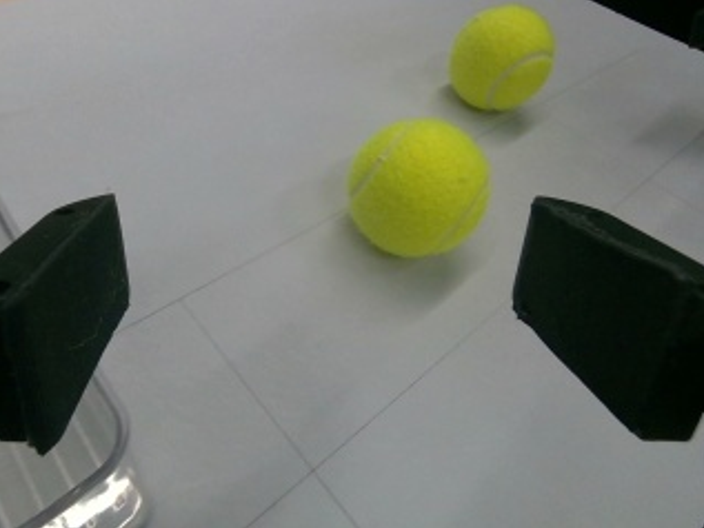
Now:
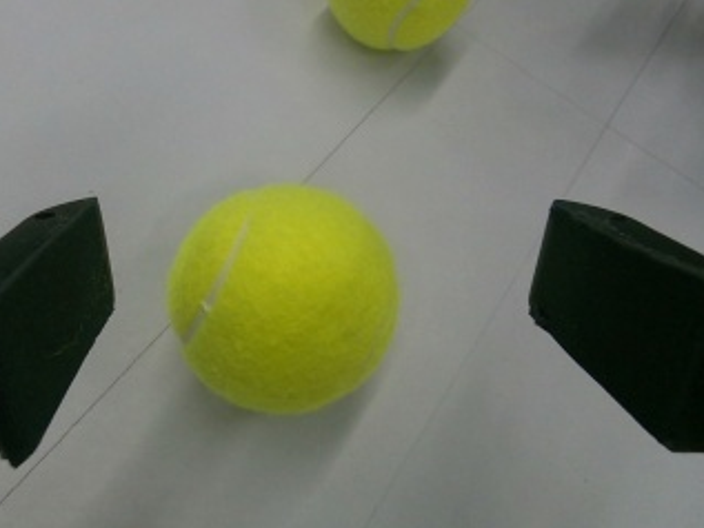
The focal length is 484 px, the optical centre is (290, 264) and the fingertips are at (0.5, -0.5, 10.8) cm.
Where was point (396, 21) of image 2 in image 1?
[494, 85]
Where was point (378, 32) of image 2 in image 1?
[481, 93]
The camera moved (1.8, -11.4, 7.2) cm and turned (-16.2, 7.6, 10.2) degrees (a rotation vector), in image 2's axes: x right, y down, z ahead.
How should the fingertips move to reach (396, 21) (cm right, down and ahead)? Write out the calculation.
Same point in image 1: (494, 85)
Lens distortion: small
Corrected for the turn = (494, 85) rotated by (16.2, -7.6, -10.2) degrees = (398, -115)
Parallax in y = -115 - 21 = -136 px
Pixels from centre = -115 - 264 = -379 px
Depth = (focal length * move down - pixels from centre * move ahead) / parallax = (484 * (-11.4) - (-379) * 7.2) / (-136) = (-5517.6 - (-2728.8)) / (-136) = -2788.8 / (-136) = 20.5 cm
Right of the camera = (x - centre x) * depth / focal length = (396 - 290) * 20.5 / 484 = 4.5 cm
Down from the camera = (y - centre y) * depth / focal length = (21 - 264) * 20.5 / 484 = -10.3 cm
From the fingertips = (right, down, depth) - fingertips = (4.5, -10.3, 20.5) - (0.5, -0.5, 10.8) = (4.0, -9.8, 9.7) cm
Would the fingertips close on that exact spot? no
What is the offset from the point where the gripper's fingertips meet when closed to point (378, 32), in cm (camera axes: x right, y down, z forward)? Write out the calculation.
Same point in image 1: (481, 93)
Lens distortion: small
Corrected for the turn = (481, 93) rotated by (16.2, -7.6, -10.2) degrees = (385, -102)
Parallax in y = -102 - 32 = -134 px
Pixels from centre = -102 - 264 = -366 px
Depth = (focal length * move down - pixels from centre * move ahead) / parallax = (484 * (-11.4) - (-366) * 7.2) / (-134) = (-5517.6 - (-2635.2)) / (-134) = -2882.4 / (-134) = 21.5 cm
Right of the camera = (x - centre x) * depth / focal length = (378 - 290) * 21.5 / 484 = 3.9 cm
Down from the camera = (y - centre y) * depth / focal length = (32 - 264) * 21.5 / 484 = -10.3 cm
From the fingertips = (right, down, depth) - fingertips = (3.9, -10.3, 21.5) - (0.5, -0.5, 10.8) = (3.4, -9.8, 10.7) cm
Would the fingertips close on that exact spot? no
